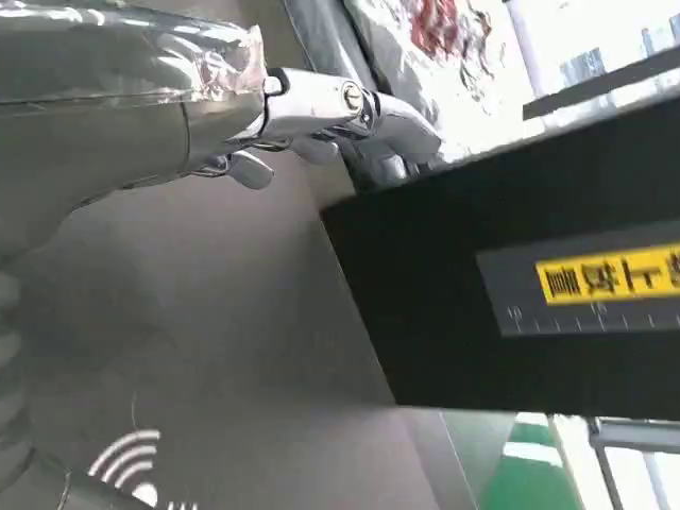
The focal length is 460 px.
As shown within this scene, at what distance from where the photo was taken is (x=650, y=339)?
19.5cm

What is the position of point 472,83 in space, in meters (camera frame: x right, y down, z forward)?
(0.102, -0.133, 0.356)

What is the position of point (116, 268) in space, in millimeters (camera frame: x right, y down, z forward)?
(-89, 5, 177)

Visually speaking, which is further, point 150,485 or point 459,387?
point 459,387

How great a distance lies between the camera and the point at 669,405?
0.200 meters

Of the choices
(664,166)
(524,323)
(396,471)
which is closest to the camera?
(664,166)

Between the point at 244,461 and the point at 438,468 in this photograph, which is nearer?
the point at 244,461

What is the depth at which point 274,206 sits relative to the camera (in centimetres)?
25.6

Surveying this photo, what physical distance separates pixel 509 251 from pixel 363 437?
0.145 metres

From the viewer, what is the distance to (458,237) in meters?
0.232

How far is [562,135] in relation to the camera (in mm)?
189

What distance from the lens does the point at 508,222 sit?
0.702 feet

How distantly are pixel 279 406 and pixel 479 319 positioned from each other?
0.114 m

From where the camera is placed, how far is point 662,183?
0.174m

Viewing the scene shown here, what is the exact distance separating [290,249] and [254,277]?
3.3 centimetres

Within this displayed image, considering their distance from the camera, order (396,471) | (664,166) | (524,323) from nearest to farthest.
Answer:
(664,166)
(524,323)
(396,471)

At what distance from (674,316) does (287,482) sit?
19.0cm

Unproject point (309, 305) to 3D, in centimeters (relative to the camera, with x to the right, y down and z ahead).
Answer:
(-1.8, 2.9, 26.2)

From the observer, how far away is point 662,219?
0.583 feet

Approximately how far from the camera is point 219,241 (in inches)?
8.68

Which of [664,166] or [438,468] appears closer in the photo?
[664,166]

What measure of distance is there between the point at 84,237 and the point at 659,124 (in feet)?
0.715

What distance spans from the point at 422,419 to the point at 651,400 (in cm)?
15.6
